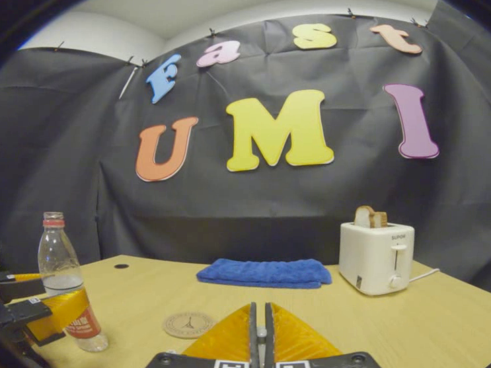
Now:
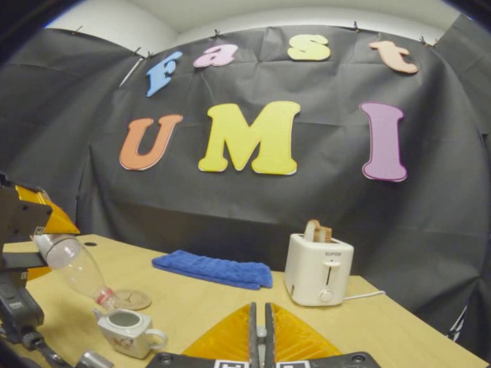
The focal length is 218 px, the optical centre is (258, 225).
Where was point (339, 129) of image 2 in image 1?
[367, 112]
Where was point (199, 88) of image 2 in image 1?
[210, 87]
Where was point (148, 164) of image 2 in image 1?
[170, 173]
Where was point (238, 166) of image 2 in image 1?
[272, 161]
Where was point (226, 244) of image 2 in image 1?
[272, 244]
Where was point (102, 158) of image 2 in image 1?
[117, 173]
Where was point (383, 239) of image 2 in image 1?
[428, 218]
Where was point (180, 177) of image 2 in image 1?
[208, 181]
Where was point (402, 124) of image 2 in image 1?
[424, 102]
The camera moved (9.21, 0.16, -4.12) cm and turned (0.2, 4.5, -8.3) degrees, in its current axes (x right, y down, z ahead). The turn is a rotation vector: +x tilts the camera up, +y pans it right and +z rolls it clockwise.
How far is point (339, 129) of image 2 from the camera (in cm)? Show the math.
Same point in image 1: (367, 112)
Lens distortion: too large to triangulate
Depth ≈ 63.5 cm
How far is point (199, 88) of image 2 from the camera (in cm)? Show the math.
Same point in image 1: (210, 87)
Lens distortion: too large to triangulate
Depth ≈ 78.2 cm
